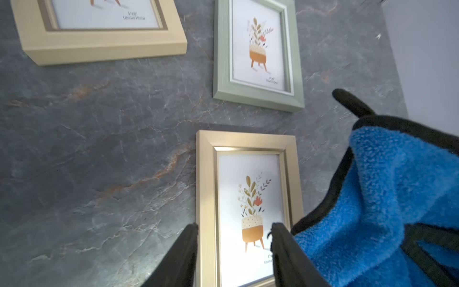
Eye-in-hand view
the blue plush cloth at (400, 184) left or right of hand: right
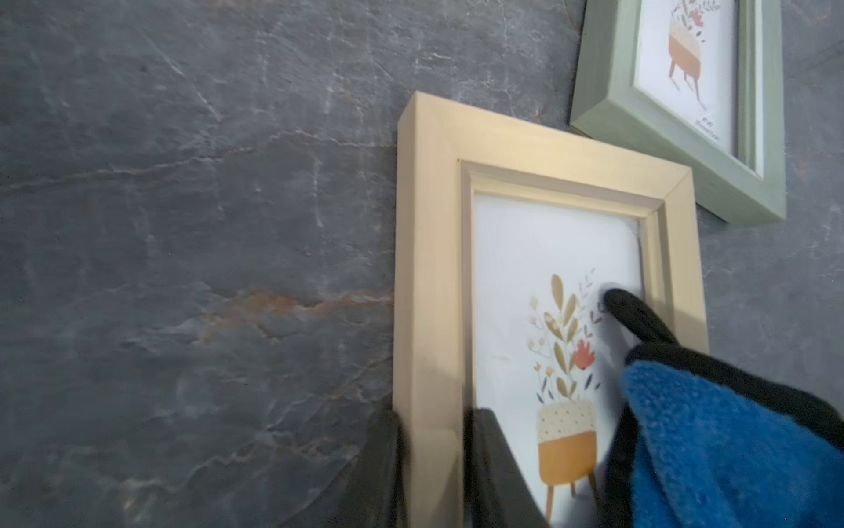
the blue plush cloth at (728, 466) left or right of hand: right
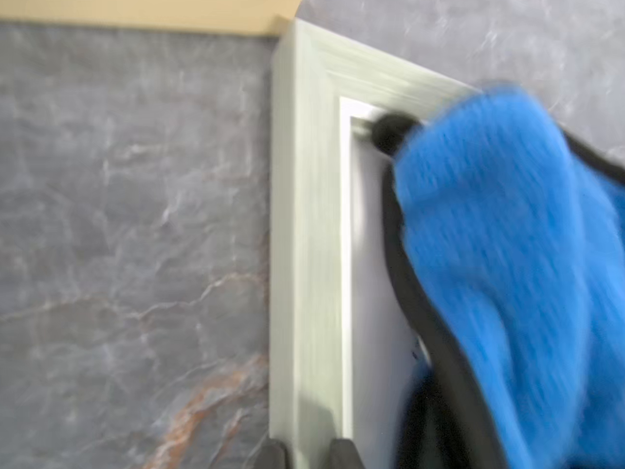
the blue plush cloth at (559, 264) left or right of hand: right
